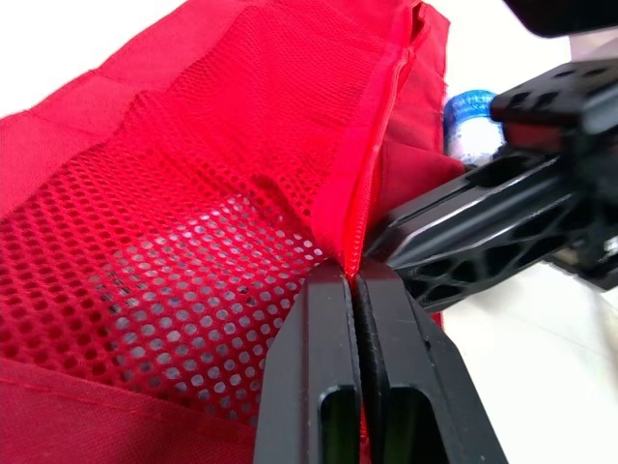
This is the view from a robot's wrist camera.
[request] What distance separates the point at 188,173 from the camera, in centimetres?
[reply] 12.9 cm
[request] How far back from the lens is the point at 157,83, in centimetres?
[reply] 15.3 cm
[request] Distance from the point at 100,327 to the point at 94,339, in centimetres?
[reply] 0.4 cm
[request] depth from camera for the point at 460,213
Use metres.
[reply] 0.102 m
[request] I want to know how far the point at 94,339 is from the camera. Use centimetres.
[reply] 8.5 cm
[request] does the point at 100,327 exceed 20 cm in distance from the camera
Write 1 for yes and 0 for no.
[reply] 0
